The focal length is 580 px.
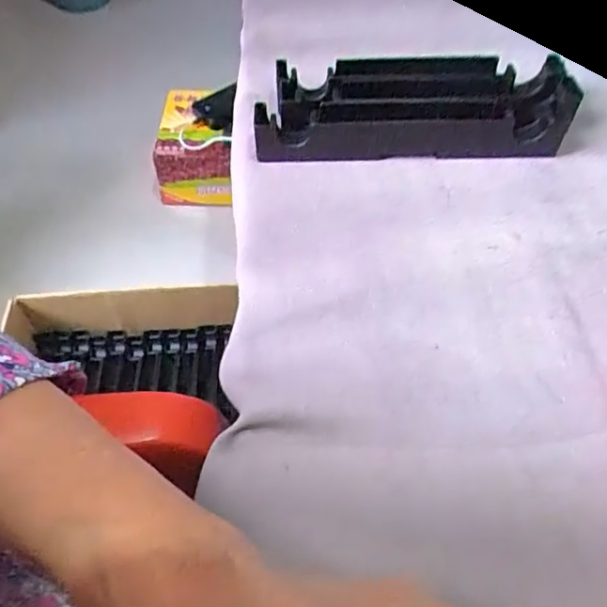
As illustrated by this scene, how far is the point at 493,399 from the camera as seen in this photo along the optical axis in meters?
0.274

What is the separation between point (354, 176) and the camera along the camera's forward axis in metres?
0.376

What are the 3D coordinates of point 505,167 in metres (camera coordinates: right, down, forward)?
(0.133, -0.090, 0.382)

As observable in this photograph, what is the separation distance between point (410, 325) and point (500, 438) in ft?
0.236

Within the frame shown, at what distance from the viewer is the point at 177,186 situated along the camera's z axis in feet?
3.621

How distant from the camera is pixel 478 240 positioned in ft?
1.115

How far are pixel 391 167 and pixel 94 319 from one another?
549mm

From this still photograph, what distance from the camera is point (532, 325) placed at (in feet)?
0.997

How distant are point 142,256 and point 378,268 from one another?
1.062m

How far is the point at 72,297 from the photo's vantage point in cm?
76.2

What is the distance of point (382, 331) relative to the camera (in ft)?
0.973

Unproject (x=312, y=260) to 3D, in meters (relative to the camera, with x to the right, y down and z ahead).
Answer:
(0.005, -0.024, 0.326)

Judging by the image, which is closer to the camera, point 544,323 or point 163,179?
point 544,323

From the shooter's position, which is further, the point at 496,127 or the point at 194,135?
the point at 194,135

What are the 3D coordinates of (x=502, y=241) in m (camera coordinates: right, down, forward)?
(0.116, -0.036, 0.338)

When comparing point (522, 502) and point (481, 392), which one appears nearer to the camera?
point (522, 502)

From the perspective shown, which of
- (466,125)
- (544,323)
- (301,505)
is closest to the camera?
(301,505)

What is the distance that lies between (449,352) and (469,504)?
0.079 meters

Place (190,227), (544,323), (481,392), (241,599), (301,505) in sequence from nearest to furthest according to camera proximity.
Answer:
(241,599) → (301,505) → (481,392) → (544,323) → (190,227)

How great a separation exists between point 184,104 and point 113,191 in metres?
0.283

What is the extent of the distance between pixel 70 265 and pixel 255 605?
142.8 centimetres

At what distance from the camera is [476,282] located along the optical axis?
0.319 metres

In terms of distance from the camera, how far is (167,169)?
107.5 centimetres
